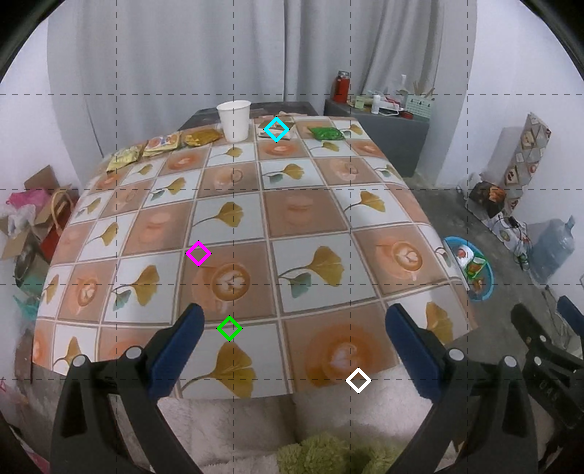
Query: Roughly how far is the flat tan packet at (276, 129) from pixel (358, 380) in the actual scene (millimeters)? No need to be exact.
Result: 466mm.
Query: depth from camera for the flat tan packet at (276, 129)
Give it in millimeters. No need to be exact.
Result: 438mm.
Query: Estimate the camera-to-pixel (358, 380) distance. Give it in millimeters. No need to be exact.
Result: 160mm.
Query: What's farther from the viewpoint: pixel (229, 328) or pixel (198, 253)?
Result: Pixel (198, 253).
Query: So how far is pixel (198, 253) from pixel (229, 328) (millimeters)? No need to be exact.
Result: 99mm.
